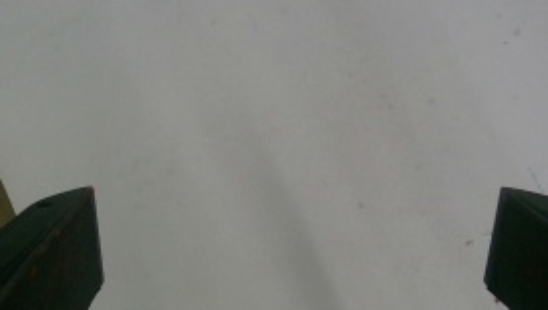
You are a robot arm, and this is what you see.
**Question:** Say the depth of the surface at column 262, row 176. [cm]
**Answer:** approx. 22.4 cm

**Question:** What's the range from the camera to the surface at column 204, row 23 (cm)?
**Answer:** approx. 23.4 cm

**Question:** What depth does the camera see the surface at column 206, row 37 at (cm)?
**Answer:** approx. 23.3 cm

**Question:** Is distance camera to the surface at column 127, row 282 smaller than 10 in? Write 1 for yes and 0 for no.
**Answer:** 1

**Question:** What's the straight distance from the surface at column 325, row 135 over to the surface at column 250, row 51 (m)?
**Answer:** approx. 0.059 m

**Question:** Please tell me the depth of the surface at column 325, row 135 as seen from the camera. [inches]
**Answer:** approx. 8.9 in

